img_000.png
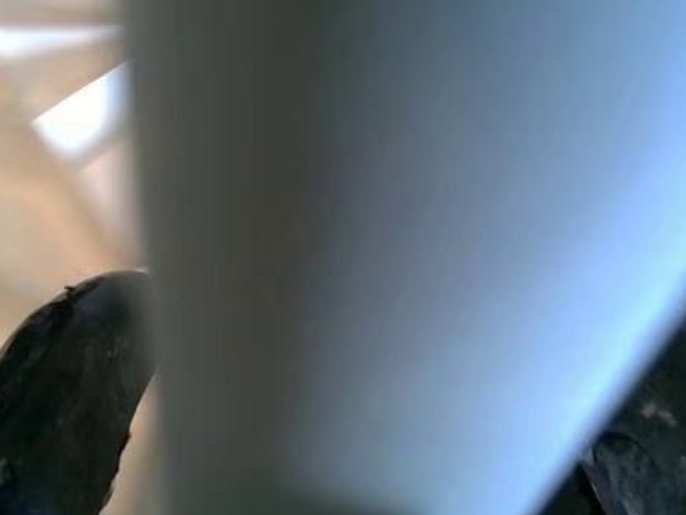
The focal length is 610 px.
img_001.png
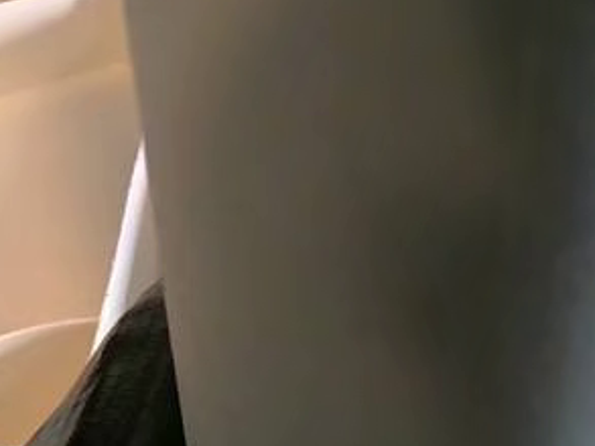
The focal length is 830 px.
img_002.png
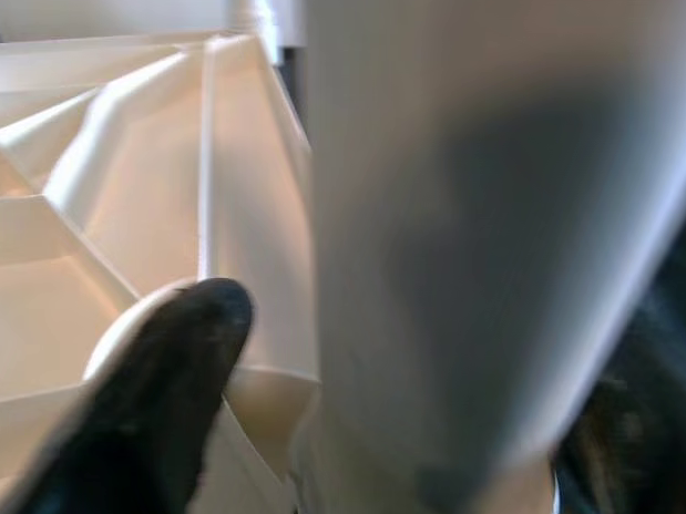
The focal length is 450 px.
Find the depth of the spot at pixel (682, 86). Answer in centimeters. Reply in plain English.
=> Close to 7.2 cm.
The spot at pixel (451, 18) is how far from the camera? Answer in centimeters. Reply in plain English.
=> The spot at pixel (451, 18) sits about 7.8 cm away.
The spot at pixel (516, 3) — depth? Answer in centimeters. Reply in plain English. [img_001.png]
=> Estimated at 4.3 cm.
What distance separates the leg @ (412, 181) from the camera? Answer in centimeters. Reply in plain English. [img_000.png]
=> That's 5.5 cm.
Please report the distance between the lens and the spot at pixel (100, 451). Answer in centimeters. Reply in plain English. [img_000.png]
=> That's 7.1 cm.
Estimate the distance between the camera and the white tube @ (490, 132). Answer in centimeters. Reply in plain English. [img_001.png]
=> 4.6 cm.
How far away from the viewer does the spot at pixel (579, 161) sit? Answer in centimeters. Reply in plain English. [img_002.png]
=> Close to 7.0 cm.
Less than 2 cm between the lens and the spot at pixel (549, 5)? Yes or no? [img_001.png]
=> no
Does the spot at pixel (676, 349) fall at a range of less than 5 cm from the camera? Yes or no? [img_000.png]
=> no
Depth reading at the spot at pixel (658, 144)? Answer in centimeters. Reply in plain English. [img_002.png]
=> The camera is 7.2 cm from the spot at pixel (658, 144).
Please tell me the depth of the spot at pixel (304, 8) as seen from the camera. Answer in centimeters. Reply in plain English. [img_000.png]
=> It's 5.6 cm away.
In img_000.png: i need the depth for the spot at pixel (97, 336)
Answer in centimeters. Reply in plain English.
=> 7.2 cm or so.
